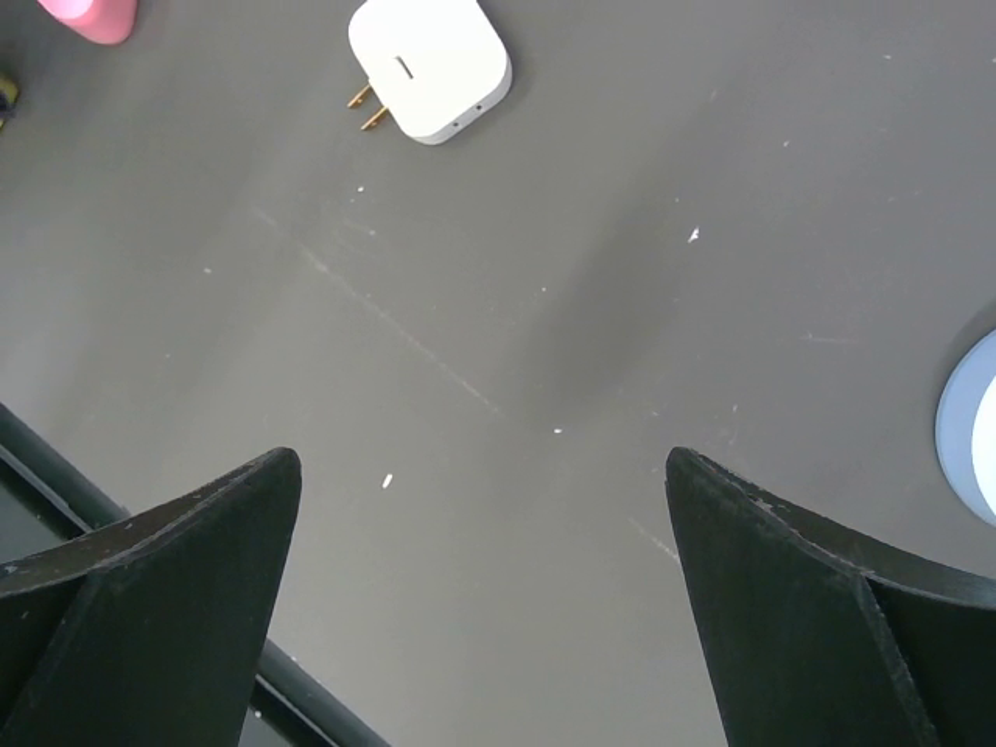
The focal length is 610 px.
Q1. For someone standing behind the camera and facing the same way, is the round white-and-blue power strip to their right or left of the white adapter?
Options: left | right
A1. right

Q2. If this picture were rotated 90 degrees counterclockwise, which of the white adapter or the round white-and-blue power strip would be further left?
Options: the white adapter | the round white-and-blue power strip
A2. the white adapter

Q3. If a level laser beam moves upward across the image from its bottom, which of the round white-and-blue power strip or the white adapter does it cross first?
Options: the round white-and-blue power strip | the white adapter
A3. the round white-and-blue power strip

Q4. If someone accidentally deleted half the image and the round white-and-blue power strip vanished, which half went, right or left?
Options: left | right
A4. right

